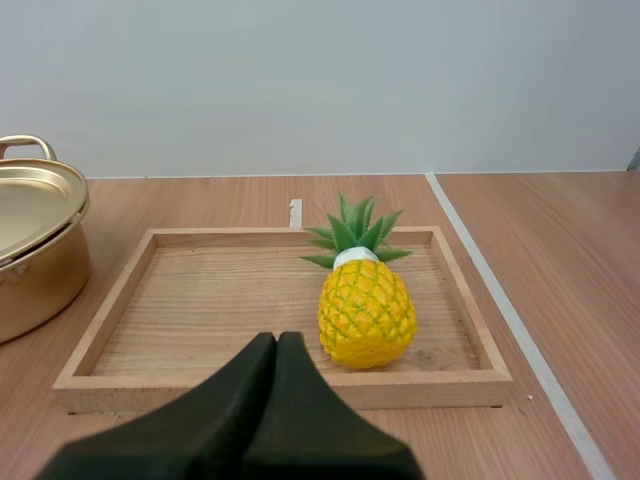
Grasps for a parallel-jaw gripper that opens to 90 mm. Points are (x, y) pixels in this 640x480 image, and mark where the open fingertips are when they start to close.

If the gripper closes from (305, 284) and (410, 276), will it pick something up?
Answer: Yes

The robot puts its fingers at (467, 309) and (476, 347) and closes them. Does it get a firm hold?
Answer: No

